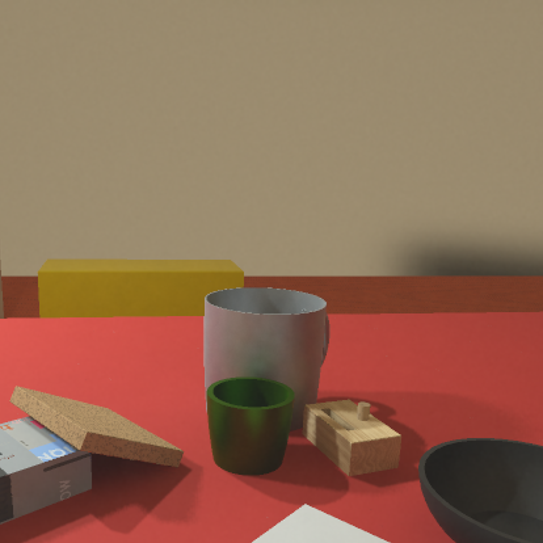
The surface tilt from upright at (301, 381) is 2°.
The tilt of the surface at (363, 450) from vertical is 0°.
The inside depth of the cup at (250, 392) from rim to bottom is 4 centimetres.
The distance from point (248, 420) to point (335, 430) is 7 centimetres.
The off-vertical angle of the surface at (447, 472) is 29°.
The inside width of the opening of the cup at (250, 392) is 5 centimetres.
